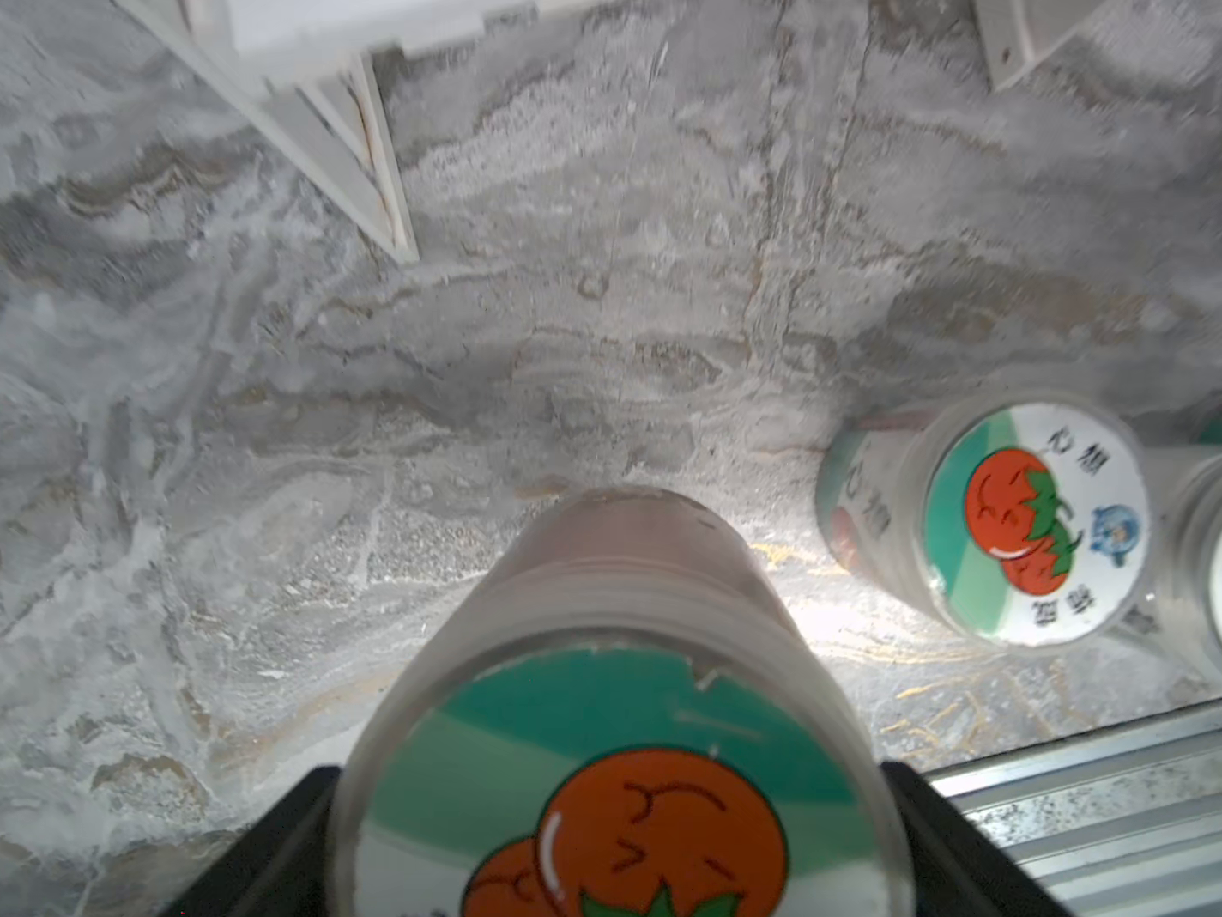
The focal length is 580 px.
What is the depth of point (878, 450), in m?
0.228
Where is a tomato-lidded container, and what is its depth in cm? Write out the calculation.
Location: (620, 831)
Edge pixels: (352, 755), (872, 755)
Apparent size = 872 − 352 = 520 px
True size ≈ 7.3 cm
Depth = focal length × true size / apparent size = 580 × 7.3 / 520 = 8.1 cm
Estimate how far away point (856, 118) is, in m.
0.265
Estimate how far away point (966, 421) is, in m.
0.190
